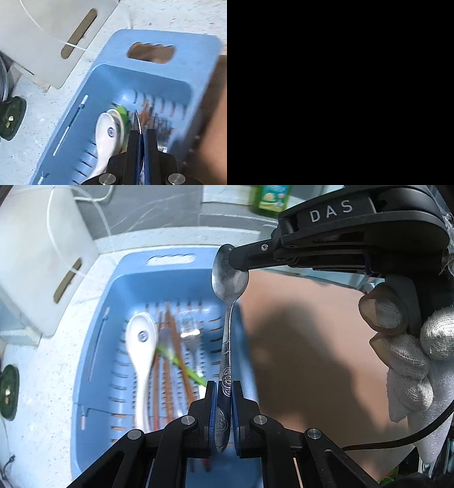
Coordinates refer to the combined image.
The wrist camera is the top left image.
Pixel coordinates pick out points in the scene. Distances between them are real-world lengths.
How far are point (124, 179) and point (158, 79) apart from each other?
181 mm

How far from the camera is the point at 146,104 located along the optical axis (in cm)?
31.8

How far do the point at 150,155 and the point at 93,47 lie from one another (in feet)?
1.405

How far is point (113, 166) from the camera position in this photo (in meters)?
0.094

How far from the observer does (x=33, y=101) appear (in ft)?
1.806

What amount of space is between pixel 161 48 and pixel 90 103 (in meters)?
0.133

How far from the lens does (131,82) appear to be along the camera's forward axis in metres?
0.310

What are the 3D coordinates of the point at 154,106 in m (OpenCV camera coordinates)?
(0.059, 0.020, 0.308)

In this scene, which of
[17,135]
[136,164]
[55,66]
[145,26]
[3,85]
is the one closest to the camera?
[136,164]

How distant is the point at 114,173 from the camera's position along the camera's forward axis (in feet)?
0.291

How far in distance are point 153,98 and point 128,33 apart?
0.103m

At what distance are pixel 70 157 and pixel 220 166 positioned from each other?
0.216 meters

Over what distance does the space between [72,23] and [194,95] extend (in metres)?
0.364

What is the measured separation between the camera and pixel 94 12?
497 mm

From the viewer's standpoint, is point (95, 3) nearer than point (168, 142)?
No

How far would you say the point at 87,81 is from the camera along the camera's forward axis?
31.6 centimetres

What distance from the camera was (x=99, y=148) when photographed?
304mm

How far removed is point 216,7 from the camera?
33.0 cm

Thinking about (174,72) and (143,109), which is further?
(143,109)

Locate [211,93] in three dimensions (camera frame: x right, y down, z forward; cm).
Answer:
(12.3, 0.2, 25.2)

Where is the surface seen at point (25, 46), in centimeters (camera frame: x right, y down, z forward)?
(-19.0, -9.4, 42.7)

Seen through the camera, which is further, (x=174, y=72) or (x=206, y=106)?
(x=206, y=106)

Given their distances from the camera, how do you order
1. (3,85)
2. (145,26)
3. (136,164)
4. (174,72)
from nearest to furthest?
1. (136,164)
2. (174,72)
3. (145,26)
4. (3,85)
